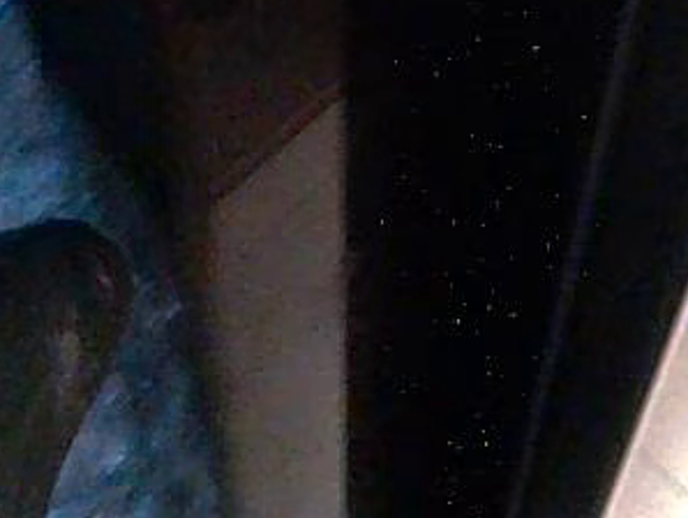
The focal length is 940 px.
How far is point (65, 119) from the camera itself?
0.104m

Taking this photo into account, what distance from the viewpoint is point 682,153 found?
4.17 inches

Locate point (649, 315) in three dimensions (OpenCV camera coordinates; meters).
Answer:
(0.039, 0.007, 0.120)

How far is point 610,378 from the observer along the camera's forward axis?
0.431 ft

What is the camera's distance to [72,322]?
87mm

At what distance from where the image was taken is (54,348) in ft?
0.275

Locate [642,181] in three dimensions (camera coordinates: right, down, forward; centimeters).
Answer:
(3.6, -0.9, 11.0)

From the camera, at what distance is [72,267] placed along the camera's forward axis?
0.087 m

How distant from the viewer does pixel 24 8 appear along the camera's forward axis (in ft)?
0.315

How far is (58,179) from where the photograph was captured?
0.355 ft

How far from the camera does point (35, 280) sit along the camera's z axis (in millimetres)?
81
